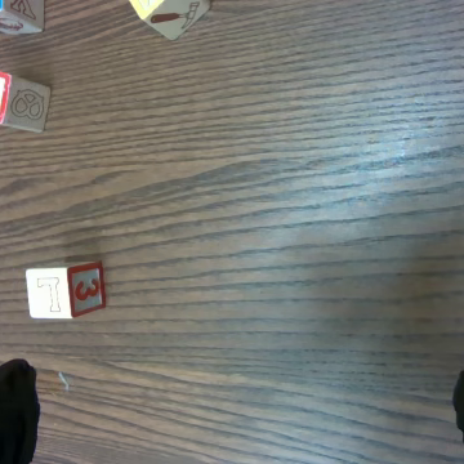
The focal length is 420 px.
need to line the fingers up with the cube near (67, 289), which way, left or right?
Left, that's it.
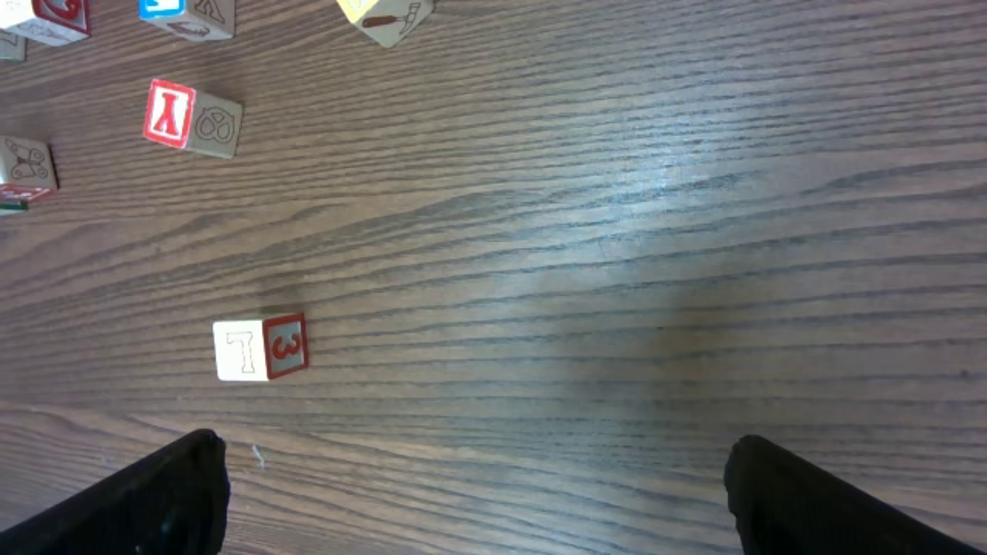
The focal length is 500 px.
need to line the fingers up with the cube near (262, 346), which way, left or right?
Left, that's it.
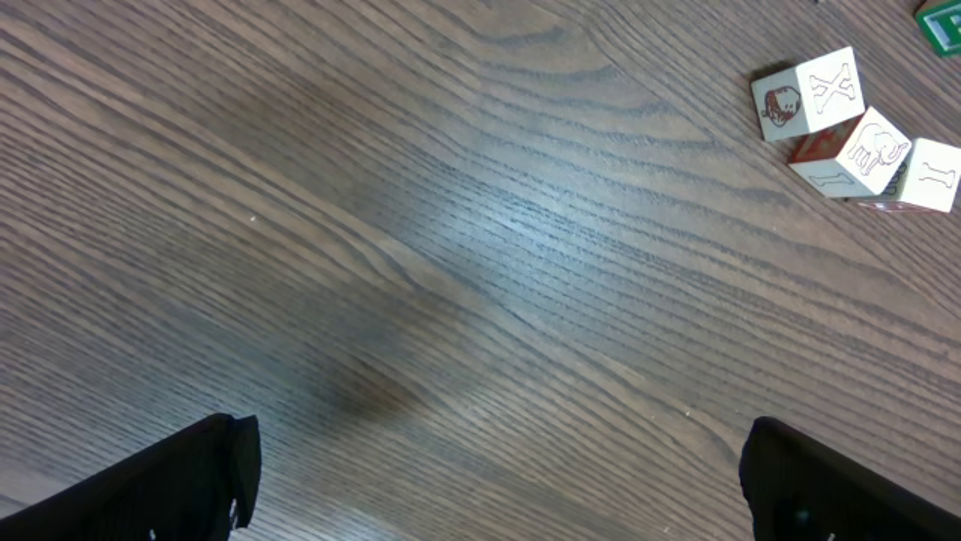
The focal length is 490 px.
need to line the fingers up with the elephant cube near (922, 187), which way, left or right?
Right, that's it.
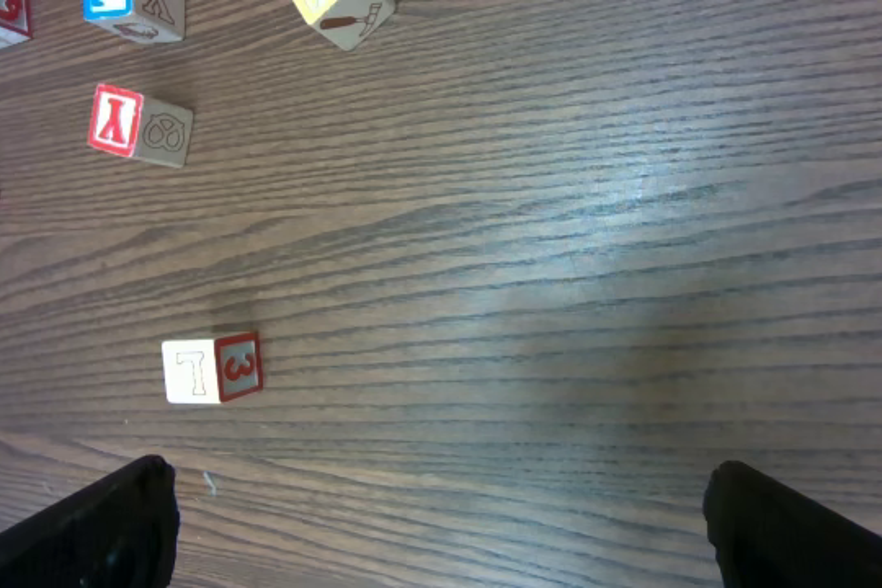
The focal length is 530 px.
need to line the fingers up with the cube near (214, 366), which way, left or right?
Left, that's it.
